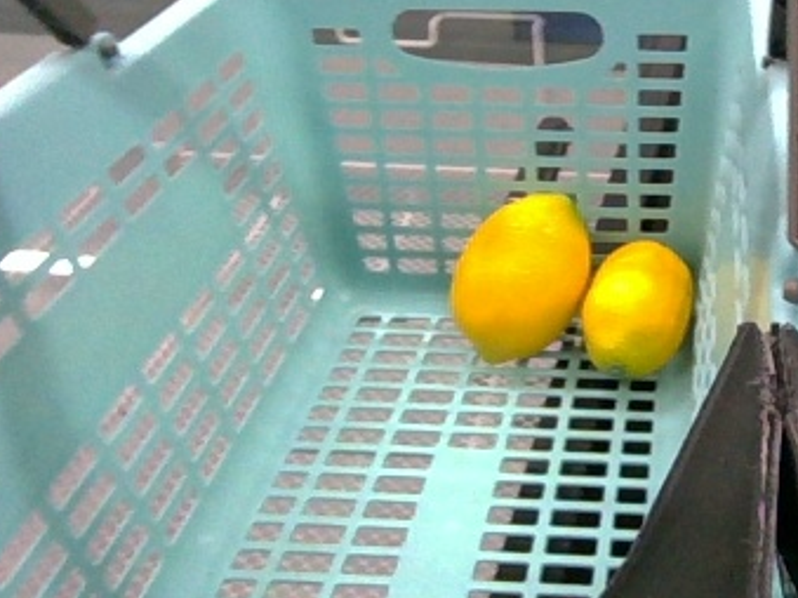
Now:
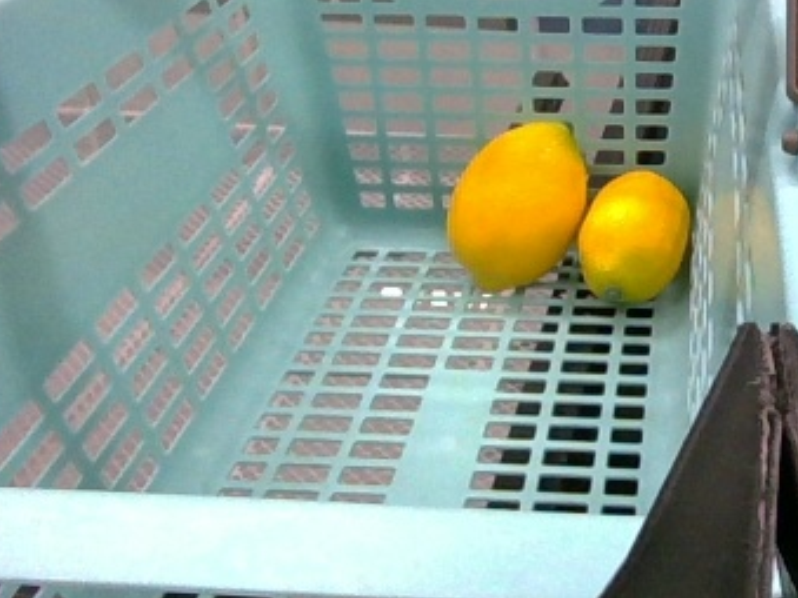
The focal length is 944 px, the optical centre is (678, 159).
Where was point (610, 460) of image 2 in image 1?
[613, 548]
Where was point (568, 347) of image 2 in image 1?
[571, 423]
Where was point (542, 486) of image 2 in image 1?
[545, 576]
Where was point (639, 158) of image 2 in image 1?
[642, 226]
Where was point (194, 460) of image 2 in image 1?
[198, 549]
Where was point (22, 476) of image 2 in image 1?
[25, 591]
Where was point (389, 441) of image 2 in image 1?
[393, 526]
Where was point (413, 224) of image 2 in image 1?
[416, 289]
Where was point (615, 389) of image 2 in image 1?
[618, 470]
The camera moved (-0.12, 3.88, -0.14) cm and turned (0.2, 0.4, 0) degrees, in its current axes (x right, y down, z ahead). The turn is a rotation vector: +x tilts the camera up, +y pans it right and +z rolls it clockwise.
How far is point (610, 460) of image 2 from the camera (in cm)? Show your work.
Same point in image 1: (613, 548)
Lens distortion: small
Corrected for the turn = (613, 548) rotated by (-0.2, -0.4, 0) degrees = (606, 552)
Shift in y = 552 - 460 = 92 px
Pixels from centre = 552 - 159 = 393 px
Depth = (focal length * move down - pixels from centre * move ahead) / shift = (944 * 3.88 - 393 * (-0.14)) / 92 = (3662.72 - (-55.02)) / 92 = 3717.74 / 92 = 40.4 cm
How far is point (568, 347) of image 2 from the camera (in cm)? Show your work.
Same point in image 1: (571, 423)
Lens distortion: small
Corrected for the turn = (571, 423) rotated by (-0.2, -0.4, 0) degrees = (564, 427)
Shift in y = 427 - 347 = 80 px
Pixels from centre = 427 - 159 = 268 px
Depth = (focal length * move down - pixels from centre * move ahead) / shift = (944 * 3.88 - 268 * (-0.14)) / 80 = (3662.72 - (-37.52)) / 80 = 3700.24 / 80 = 46.3 cm
